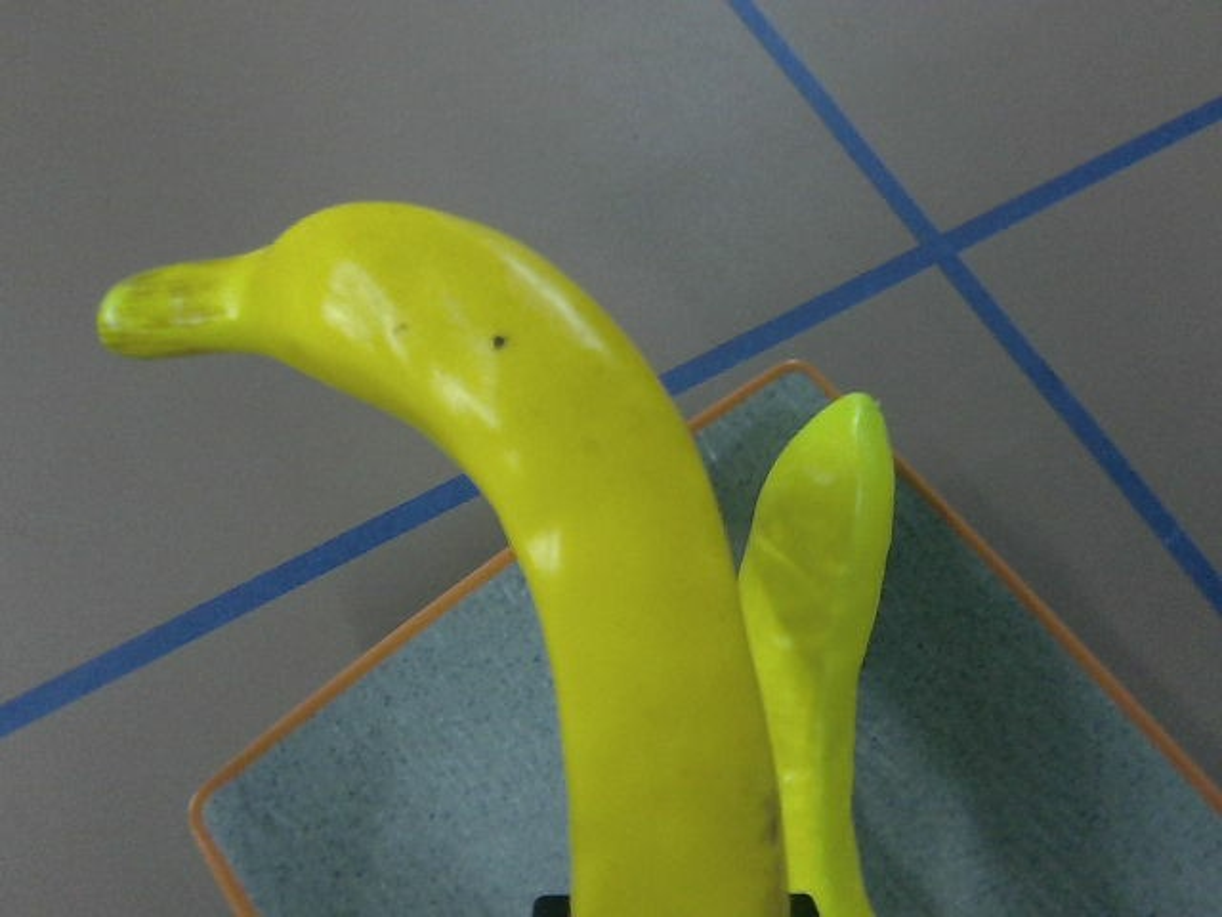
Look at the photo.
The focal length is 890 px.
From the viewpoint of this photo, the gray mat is 237 mm away.
